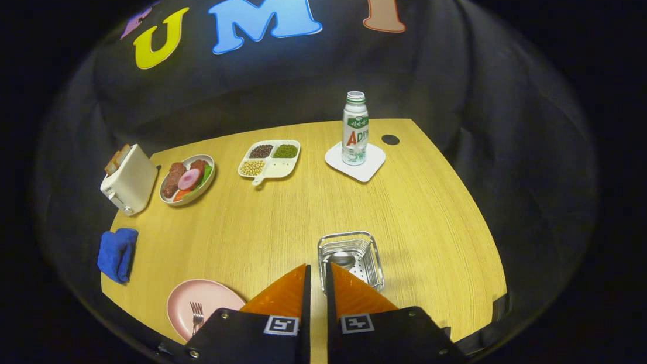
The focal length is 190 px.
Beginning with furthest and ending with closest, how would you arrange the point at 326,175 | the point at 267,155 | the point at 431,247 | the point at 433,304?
the point at 267,155, the point at 326,175, the point at 431,247, the point at 433,304

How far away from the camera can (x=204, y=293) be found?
8.97 inches

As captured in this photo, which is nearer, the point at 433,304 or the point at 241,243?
the point at 433,304

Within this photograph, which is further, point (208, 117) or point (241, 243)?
point (208, 117)

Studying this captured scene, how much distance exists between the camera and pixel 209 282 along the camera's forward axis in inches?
9.15

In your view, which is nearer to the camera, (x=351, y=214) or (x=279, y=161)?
(x=351, y=214)

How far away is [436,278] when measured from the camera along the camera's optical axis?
9.63 inches

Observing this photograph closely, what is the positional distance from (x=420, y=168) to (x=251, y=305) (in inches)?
19.30

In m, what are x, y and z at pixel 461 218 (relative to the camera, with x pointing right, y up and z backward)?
(0.310, -0.091, -0.328)

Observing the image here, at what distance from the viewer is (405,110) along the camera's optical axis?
60.9cm

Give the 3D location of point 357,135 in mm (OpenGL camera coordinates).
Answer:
(75, 117, -398)

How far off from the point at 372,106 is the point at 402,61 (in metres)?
0.233

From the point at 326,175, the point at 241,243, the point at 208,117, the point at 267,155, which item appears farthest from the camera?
the point at 208,117

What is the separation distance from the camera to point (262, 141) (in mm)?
551

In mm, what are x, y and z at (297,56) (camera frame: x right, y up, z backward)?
(-75, 433, -438)

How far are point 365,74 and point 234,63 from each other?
1.377 feet

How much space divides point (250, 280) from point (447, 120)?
0.875 metres

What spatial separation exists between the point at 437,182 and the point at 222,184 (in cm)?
55.3

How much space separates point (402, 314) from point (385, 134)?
58.0 cm

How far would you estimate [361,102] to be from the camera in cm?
34.8

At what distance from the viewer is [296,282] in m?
0.109

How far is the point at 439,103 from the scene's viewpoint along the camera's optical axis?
1.843 ft

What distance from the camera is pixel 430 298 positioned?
21.7 centimetres
